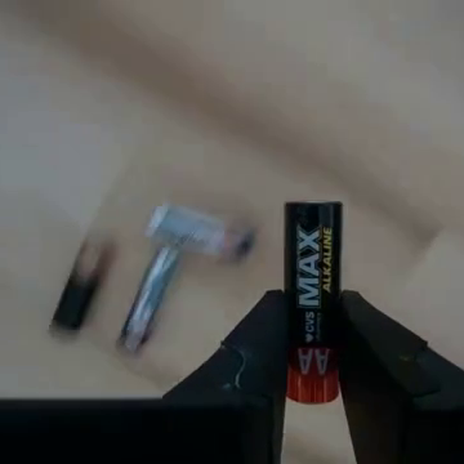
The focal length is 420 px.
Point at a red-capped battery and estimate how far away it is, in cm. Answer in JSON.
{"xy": [312, 217], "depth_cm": 9.6}
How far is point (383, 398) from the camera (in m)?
0.07
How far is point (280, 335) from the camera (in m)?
0.08
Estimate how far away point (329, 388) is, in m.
0.10
